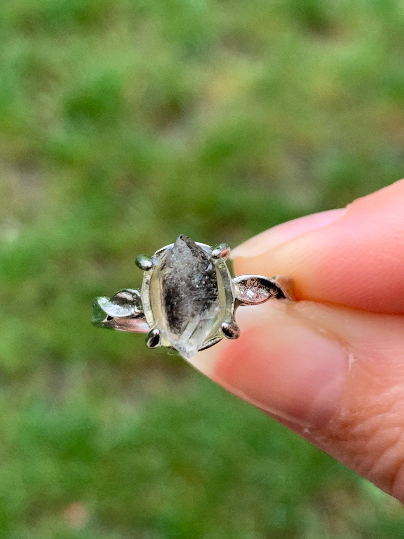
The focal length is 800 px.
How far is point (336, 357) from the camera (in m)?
0.08
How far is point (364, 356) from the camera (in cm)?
8.2
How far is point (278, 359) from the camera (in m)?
0.08
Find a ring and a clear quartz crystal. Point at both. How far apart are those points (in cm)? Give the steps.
Ring: pixel (187, 297), depth ≈ 7.4 cm
Clear quartz crystal: pixel (186, 296), depth ≈ 7.4 cm
Gap in the image plane ≈ 0.0 cm
Depth gap = 7.4 - 7.4 = 0.0 cm
Distance = sqrt(gap in the image plane^2 + depth gap^2) = sqrt(0.0^2 + 0.0^2) = 0.0 cm
